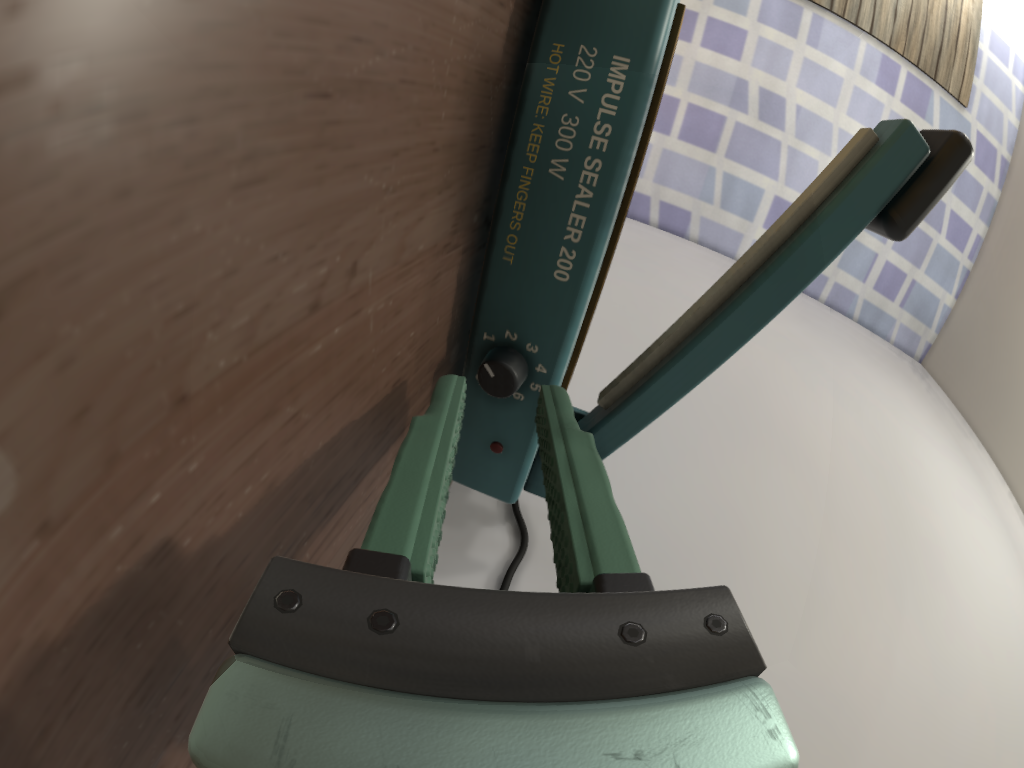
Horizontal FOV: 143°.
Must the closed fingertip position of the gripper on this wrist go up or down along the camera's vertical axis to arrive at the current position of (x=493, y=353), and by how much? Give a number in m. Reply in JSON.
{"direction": "up", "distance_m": 0.021}

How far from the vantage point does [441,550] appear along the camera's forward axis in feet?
0.941

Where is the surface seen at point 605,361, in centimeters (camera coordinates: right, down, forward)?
(12.7, -3.1, 54.7)

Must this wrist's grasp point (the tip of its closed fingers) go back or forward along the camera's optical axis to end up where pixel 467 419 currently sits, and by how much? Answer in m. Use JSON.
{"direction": "forward", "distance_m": 0.065}

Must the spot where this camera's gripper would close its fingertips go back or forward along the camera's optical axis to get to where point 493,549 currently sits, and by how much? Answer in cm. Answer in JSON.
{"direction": "forward", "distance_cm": 12.9}

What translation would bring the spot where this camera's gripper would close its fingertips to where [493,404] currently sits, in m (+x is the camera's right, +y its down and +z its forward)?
(-0.006, 0.005, 0.053)

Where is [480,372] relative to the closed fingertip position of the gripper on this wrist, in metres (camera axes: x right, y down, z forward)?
(-0.011, -0.012, 0.026)

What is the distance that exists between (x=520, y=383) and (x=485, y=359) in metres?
0.020

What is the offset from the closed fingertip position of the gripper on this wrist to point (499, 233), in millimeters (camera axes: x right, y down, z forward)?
(-1, -72, 3)

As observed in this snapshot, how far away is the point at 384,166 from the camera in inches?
3.73

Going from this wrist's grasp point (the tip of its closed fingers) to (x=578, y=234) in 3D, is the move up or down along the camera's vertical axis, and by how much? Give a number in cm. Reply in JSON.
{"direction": "up", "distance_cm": 6.8}

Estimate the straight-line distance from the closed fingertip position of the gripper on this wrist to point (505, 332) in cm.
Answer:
4.2

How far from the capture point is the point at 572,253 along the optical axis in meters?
0.165

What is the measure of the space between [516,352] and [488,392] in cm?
2.4

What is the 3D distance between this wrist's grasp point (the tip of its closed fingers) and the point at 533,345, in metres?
0.039

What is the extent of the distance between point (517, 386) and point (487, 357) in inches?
0.79

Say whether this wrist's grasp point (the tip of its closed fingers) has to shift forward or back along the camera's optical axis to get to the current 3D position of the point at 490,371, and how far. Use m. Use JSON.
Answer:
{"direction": "forward", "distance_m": 0.024}

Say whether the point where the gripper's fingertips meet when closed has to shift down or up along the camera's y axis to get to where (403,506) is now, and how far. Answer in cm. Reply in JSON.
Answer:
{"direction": "down", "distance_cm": 2.2}

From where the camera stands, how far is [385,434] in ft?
0.540

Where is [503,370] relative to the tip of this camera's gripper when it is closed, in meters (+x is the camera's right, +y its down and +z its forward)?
(0.000, -0.012, 0.022)
